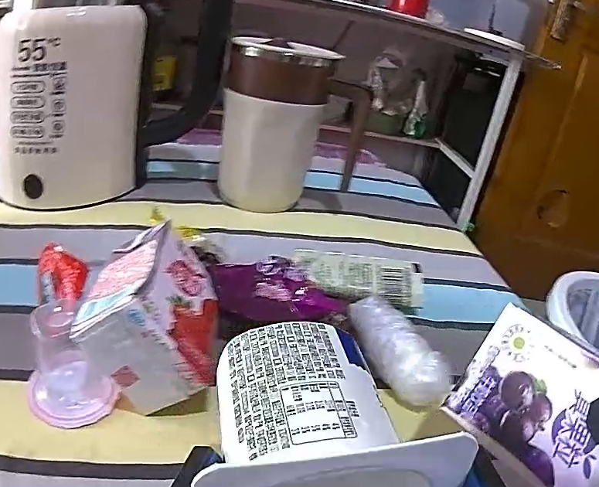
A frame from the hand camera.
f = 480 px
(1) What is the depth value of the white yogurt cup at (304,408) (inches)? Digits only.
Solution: 4.2
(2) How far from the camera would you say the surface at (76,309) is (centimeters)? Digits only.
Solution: 18.1
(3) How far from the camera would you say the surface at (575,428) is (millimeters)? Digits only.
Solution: 133
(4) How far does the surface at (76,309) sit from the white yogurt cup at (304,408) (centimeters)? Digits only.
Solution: 12.1
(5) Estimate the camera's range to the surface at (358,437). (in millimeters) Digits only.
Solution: 98
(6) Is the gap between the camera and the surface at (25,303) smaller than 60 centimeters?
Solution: yes
